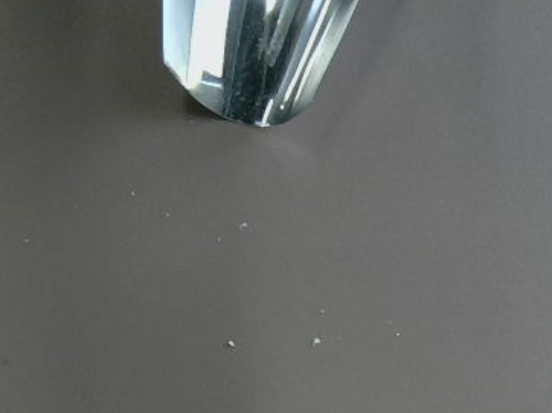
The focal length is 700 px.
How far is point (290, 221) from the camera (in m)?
0.328
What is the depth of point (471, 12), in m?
0.326
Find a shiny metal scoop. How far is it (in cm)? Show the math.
Position in the image: (261, 0)
Endpoints: (163, 27), (345, 27)
Apparent size = 345 - 163 = 182 px
Physical size ~ 7.9 cm
Distance from the camera = focal length * physical size / apparent size = 700 * 7.9 / 182 = 30.4 cm
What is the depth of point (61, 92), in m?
0.328
